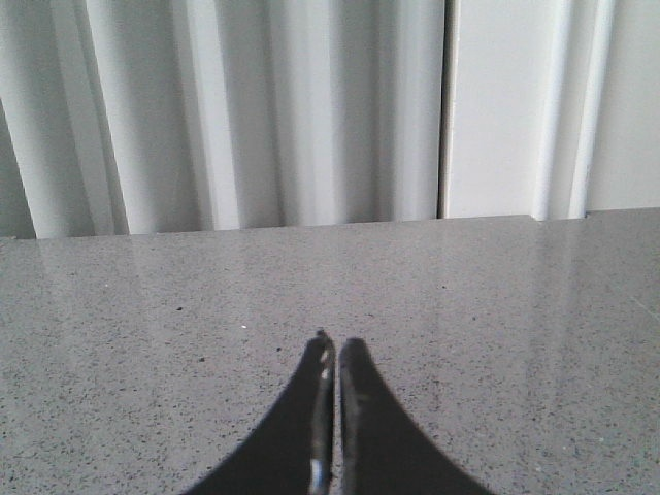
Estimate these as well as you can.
**Question:** Now determine: the point at (206,366) or the point at (206,84), which is farther from the camera?
**Answer:** point at (206,84)

**Question:** The point at (584,397) vs the point at (295,433), which is nearer the lens?
**Answer:** point at (295,433)

**Question:** depth of the point at (324,43)
(Unit: mm) No need to be exact. Digits only.
**Answer:** 599

**Question:** What depth does the camera see the point at (90,373) at? (Unit: mm) No need to be exact. Digits only.
**Answer:** 386

**Question:** Estimate the camera's range to the point at (162,415). (Unit: mm) No need to be exact. Digits only.
**Answer:** 339

